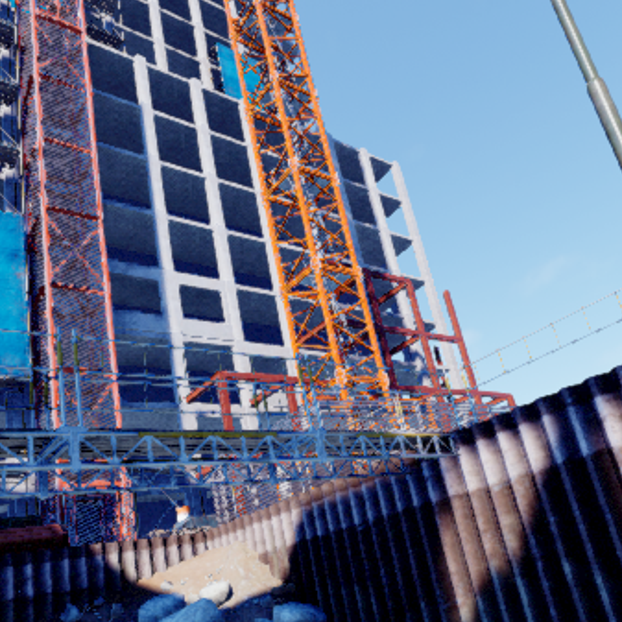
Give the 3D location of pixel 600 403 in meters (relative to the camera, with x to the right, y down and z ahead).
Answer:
(4.85, 1.60, 9.82)

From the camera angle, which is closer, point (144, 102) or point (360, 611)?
point (360, 611)

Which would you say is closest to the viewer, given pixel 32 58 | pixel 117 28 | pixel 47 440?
pixel 47 440

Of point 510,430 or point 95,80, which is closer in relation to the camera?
point 510,430

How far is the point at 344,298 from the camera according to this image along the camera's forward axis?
48.9m

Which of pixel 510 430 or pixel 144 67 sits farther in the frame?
pixel 144 67

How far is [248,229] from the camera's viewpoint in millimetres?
45723

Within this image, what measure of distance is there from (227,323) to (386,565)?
23442 millimetres

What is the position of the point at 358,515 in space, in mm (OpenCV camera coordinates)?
(1159, 5045, 13854)

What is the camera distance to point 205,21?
2285 inches

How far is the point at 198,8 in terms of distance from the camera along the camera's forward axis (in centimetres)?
5461

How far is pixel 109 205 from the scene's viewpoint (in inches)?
1341

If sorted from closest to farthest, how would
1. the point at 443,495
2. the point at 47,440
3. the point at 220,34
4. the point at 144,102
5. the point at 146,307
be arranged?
the point at 47,440, the point at 443,495, the point at 146,307, the point at 144,102, the point at 220,34

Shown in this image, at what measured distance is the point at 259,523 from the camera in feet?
56.2

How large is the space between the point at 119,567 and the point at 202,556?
273cm

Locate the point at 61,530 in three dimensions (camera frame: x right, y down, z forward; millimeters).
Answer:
(-7501, 6654, 16942)

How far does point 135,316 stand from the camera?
3133 cm

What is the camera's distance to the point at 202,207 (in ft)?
139

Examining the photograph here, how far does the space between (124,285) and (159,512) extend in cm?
1292

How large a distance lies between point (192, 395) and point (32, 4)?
72.5 feet

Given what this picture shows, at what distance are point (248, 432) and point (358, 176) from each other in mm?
49284

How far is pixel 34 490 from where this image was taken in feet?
79.2

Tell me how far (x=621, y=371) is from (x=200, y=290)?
95.6ft
